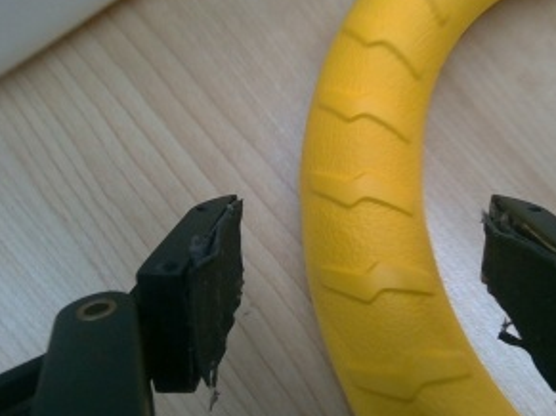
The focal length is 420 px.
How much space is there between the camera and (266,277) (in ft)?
0.518

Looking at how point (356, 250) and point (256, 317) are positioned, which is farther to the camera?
point (256, 317)

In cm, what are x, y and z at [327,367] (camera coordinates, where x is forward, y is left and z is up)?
(14.8, -1.8, -5.7)

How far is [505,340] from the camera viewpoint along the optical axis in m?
0.141

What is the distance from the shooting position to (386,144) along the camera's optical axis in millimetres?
121

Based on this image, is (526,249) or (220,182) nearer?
(526,249)

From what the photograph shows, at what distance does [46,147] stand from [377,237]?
14.3cm

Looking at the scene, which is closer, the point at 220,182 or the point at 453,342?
the point at 453,342

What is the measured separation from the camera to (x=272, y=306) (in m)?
0.155

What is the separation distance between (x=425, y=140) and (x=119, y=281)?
0.130 metres

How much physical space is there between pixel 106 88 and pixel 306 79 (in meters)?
0.085

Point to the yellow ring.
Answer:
[373,201]

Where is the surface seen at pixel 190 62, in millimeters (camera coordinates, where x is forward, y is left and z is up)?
(182, 37, 63)

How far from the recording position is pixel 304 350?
5.92 inches

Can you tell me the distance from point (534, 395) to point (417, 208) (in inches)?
3.27

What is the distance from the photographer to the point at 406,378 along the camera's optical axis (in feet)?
0.346

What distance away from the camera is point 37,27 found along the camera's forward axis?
0.174m

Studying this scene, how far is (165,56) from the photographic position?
0.184 metres
